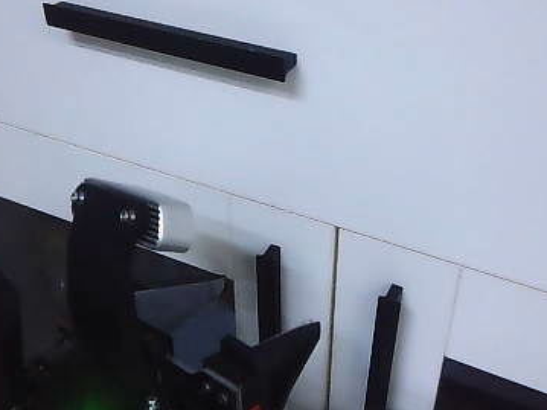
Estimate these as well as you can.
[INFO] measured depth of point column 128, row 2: 36.7 centimeters
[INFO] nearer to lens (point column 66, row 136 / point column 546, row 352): point column 546, row 352
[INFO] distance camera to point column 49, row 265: 55.6 centimeters
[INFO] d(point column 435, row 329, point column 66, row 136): 26.1 centimeters
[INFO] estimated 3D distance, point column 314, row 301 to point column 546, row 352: 13.7 centimeters
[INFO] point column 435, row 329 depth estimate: 40.8 centimeters
